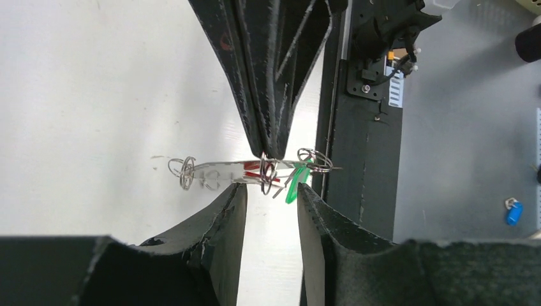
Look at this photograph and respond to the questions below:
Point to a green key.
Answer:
[294, 186]

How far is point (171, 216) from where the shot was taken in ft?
1.259

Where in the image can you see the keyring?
(216, 169)

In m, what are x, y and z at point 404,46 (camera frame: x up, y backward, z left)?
(0.165, -0.414, -0.197)

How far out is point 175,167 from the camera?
0.392 meters

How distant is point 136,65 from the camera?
39.3 centimetres

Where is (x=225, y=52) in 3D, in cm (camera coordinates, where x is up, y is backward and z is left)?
(4.2, -11.4, 2.0)

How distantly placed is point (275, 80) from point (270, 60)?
0.013m

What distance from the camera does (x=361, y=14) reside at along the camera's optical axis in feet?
1.611

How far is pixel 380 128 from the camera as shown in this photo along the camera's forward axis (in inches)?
18.99

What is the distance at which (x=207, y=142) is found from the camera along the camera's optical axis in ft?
1.334

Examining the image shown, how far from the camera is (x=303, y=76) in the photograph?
14.3 centimetres

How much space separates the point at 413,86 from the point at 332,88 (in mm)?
165

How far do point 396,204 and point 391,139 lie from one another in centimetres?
11.2

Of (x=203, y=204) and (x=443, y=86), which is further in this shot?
(x=443, y=86)

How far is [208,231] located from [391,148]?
18.14 inches

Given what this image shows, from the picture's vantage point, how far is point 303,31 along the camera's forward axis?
0.142m

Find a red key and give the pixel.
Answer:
[275,180]

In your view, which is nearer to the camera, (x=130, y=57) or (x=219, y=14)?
(x=219, y=14)

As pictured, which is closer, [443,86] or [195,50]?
[195,50]
